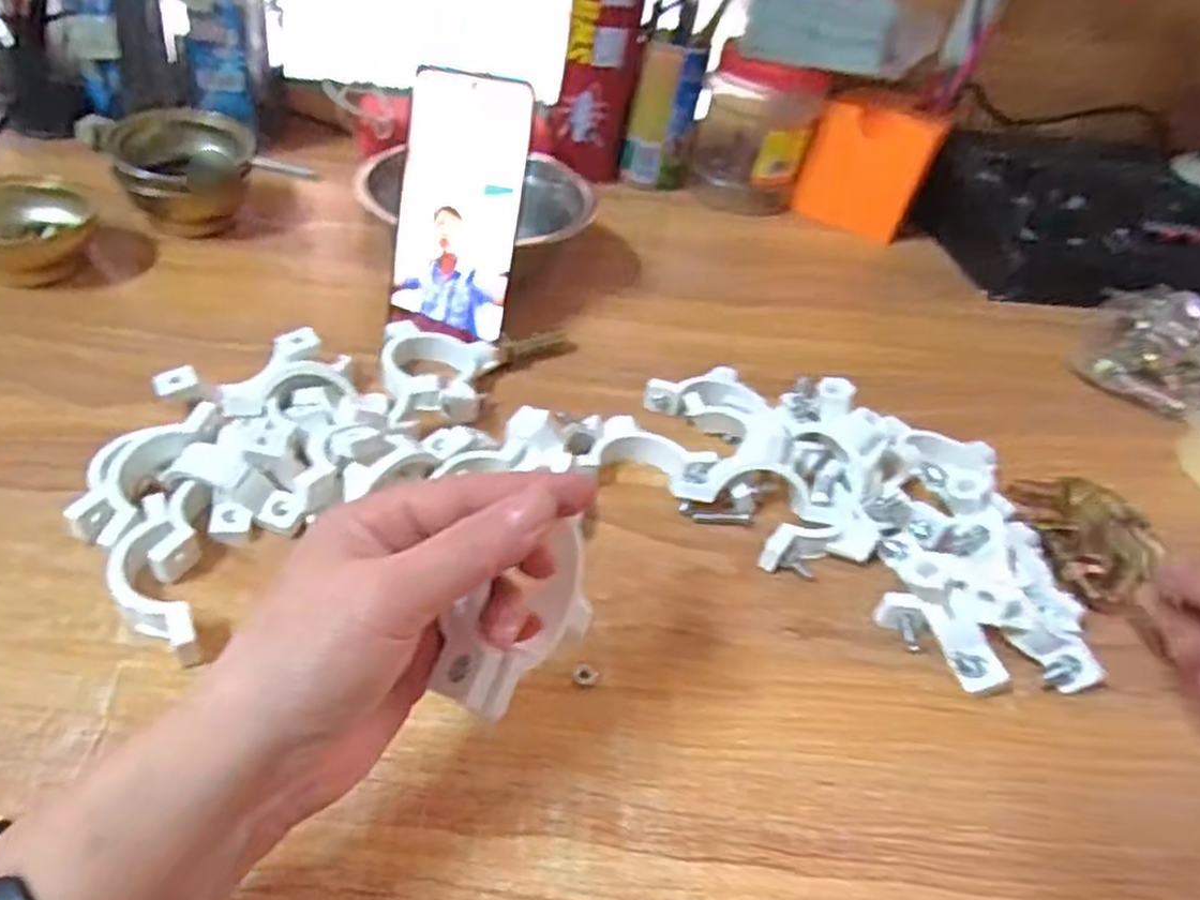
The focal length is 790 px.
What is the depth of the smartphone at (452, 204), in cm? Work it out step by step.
Edges: (475, 72), (440, 332)
Physical span parallel to the image plane ≈ 16.2 cm
Apparent span = sqrt((475 - 440)^2 + (332 - 72)^2) = 262 px
Depth = focal length * physical span / apparent span = 790 * 16.2 / 262 = 48.8 cm
